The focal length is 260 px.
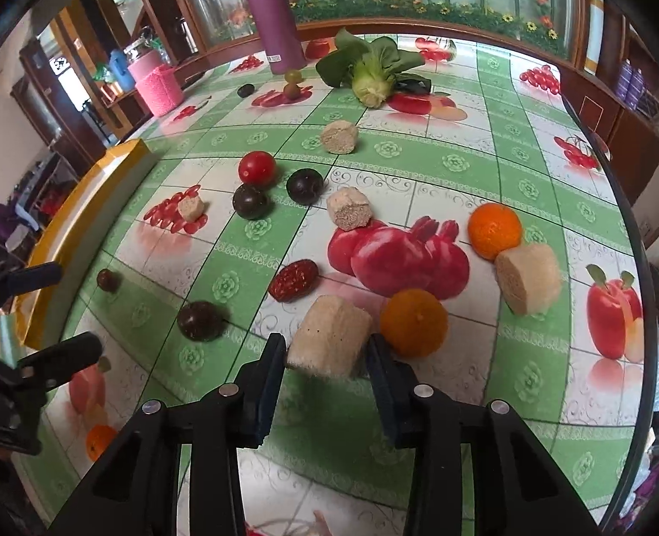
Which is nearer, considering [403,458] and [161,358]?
[403,458]

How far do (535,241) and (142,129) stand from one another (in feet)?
2.11

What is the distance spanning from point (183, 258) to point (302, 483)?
0.568ft

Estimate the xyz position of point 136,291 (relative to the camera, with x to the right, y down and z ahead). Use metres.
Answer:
(-0.159, 0.019, 0.175)

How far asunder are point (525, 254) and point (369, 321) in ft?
0.28

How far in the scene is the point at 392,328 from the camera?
0.364 ft

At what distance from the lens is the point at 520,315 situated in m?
0.12

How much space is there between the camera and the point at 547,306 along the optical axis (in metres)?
0.10

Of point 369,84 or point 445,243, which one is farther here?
point 369,84

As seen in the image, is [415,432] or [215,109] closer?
[415,432]

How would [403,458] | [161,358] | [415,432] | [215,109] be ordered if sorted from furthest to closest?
[215,109] → [161,358] → [403,458] → [415,432]

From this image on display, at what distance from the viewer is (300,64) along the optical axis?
1.135 ft

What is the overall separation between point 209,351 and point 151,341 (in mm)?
55

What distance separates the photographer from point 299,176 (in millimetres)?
171

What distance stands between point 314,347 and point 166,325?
119mm

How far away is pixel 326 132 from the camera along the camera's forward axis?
190mm

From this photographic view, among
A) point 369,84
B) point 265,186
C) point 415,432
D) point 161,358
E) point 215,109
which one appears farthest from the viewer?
point 215,109

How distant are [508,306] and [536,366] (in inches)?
1.59

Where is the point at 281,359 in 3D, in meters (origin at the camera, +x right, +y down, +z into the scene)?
(-0.020, 0.039, 0.105)

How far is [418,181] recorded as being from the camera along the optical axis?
0.594 ft

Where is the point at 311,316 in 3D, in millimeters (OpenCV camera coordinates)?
(-8, 22, 116)

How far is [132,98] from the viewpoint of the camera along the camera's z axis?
1.29m

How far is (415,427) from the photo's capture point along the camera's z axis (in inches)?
2.46
